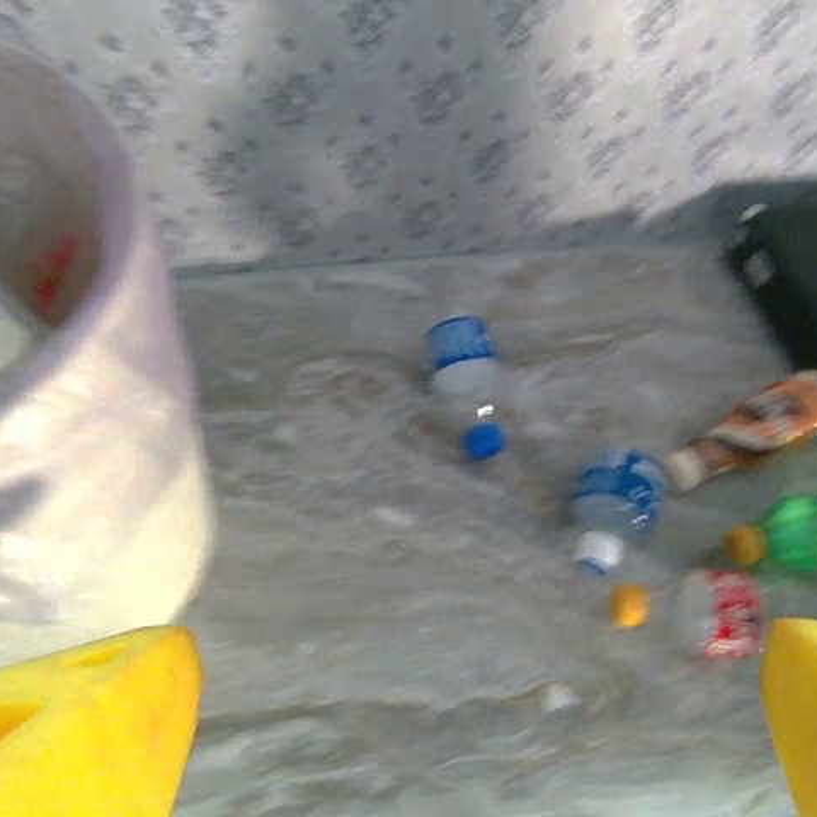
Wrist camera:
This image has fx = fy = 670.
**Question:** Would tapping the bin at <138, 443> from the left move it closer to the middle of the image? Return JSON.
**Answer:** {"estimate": "yes"}

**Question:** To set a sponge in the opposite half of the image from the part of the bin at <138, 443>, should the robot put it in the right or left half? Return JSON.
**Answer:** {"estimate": "right"}

